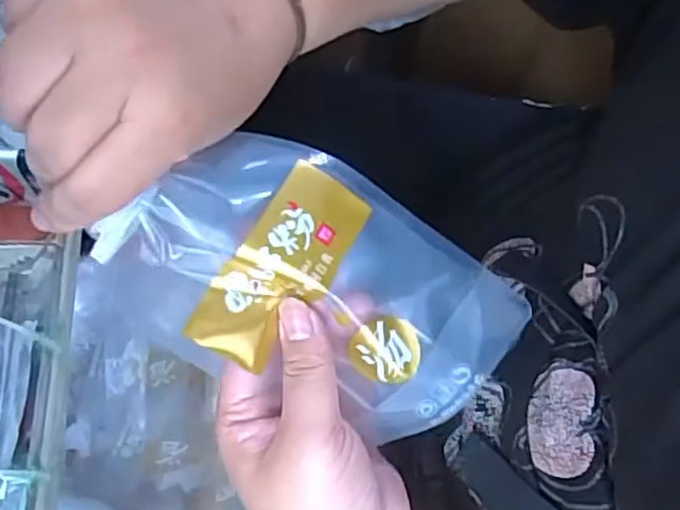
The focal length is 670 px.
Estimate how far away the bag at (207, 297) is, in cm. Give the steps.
Edge pixels: (138, 196), (488, 377)
True size: about 17.8 cm
Apparent size = sqrt((488 - 138)^2 + (377 - 196)^2) = 394 px
Distance from the camera = focal length * true size / apparent size = 670 * 17.8 / 394 = 30.3 cm
